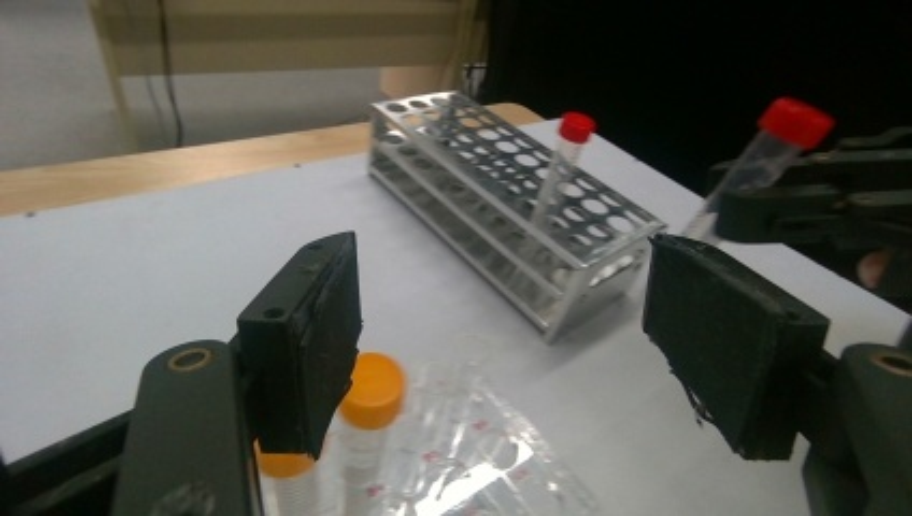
Comparing the metal rack at x=461, y=166 and the red cap at x=799, y=123, the physically smaller object is the red cap.
In this photo, the way the orange cap at x=371, y=403 must go, left or right, to reach the red cap at x=799, y=123 is right.
The orange cap at x=371, y=403 reaches the metal rack at x=461, y=166 after moving, by the camera's directions, 2.8 cm to the right, 11.0 cm up and 21.6 cm forward.
versus the metal rack at x=461, y=166, the red cap at x=799, y=123 in camera depth: closer
Toward the orange cap at x=371, y=403, the red cap at x=799, y=123 must move in the image in this vertical direction: down.
